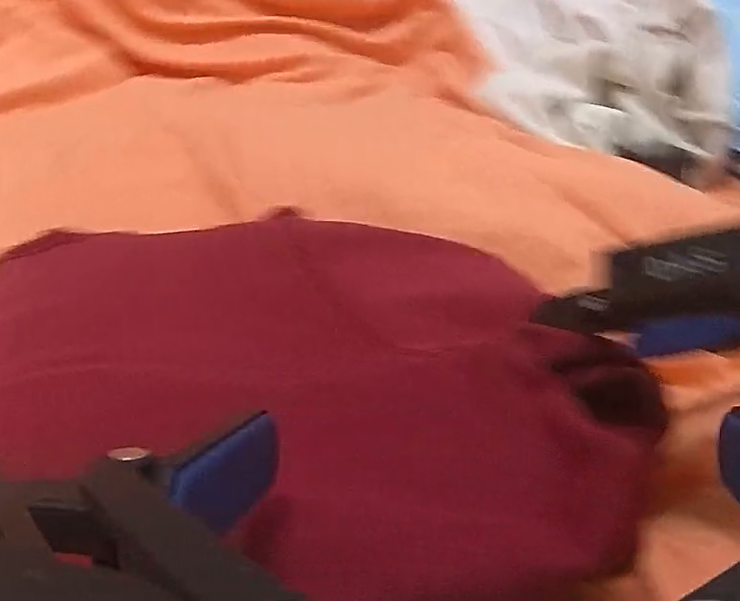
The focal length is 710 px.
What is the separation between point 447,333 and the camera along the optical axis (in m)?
0.312

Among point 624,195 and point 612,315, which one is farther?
point 624,195

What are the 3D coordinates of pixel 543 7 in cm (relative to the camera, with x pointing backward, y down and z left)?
(-79.5, -35.4, -20.1)

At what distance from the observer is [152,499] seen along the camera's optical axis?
0.299 ft

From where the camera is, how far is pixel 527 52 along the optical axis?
71.1cm

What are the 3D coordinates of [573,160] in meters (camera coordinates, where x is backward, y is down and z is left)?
(-0.501, -0.102, -0.148)

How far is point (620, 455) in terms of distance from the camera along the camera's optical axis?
0.741 ft

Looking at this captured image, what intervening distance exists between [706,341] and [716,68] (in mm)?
472

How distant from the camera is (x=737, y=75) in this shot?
23.76 inches

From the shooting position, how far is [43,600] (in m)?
0.065

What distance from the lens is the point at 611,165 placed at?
19.54 inches

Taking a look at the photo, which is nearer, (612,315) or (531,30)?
(612,315)

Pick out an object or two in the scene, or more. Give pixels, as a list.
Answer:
- folded garment [319, 377]

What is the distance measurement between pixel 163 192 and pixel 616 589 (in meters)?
0.380

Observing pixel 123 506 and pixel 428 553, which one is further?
pixel 428 553

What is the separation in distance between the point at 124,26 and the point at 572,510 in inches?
28.62

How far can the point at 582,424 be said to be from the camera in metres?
0.234

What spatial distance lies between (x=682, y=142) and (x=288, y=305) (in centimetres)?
46.1
